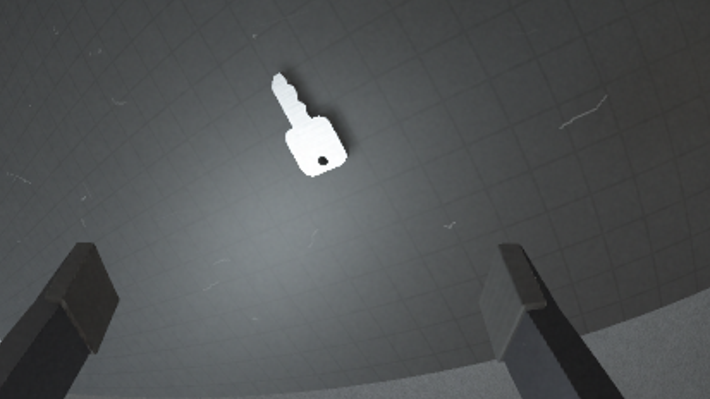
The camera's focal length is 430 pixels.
- Measure the sideways offset of pixel (64, 153) from the jaws. A rough figure will do.
- I'd say 14 centimeters to the left.
- How far does the hand have to reach forward to get level with pixel (322, 374)? A rough figure will do.
- I'd say 5 centimeters.
- The key: how far in front of the fingers, along the direction the hand points? A rough figure will do.
- 6 centimeters.
